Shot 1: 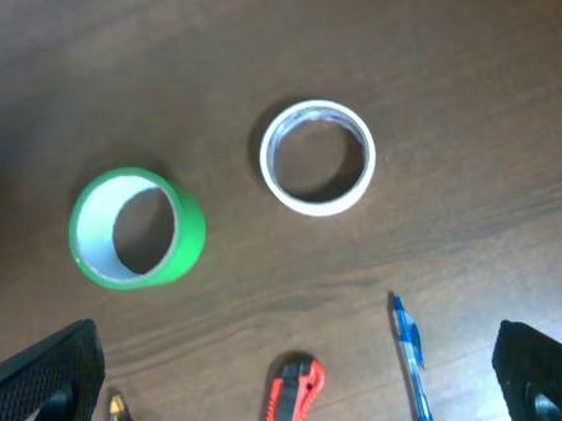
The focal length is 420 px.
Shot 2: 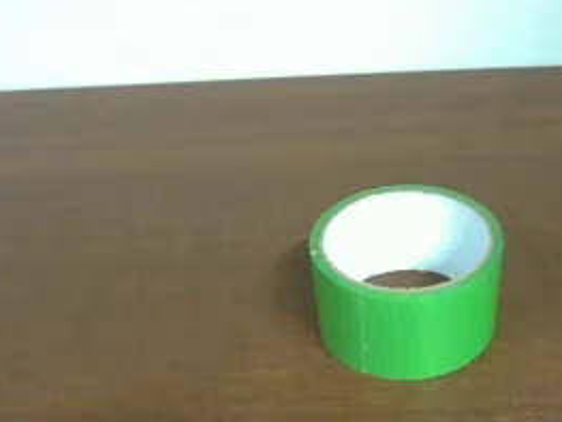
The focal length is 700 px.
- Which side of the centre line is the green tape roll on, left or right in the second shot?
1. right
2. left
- 1. right
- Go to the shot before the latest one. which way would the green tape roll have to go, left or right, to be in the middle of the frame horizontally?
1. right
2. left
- 1. right
